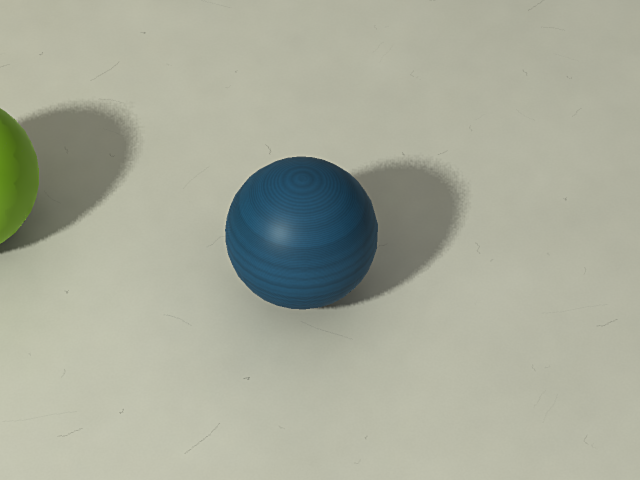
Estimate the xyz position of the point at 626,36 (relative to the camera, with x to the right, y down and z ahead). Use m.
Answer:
(0.139, -0.093, 0.692)

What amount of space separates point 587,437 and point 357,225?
0.11m

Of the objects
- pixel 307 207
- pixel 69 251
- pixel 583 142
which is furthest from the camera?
pixel 583 142

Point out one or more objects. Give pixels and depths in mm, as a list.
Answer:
- ball (301,233): 537 mm

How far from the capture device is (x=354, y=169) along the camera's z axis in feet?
2.07

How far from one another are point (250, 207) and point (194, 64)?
148mm

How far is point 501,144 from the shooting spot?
25.27 inches

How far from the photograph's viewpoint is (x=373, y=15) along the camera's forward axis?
0.70 metres

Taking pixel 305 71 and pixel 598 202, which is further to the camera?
pixel 305 71

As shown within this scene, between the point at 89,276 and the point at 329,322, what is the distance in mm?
95

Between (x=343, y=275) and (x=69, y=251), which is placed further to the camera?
(x=69, y=251)

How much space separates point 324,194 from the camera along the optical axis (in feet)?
1.78

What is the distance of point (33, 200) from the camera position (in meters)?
0.58

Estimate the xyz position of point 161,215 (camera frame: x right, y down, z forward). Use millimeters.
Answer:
(-64, -10, 610)

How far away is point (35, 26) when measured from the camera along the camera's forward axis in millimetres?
690

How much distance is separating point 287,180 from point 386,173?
93 mm

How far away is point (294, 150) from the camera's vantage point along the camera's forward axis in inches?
25.09

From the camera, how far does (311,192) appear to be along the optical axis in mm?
541
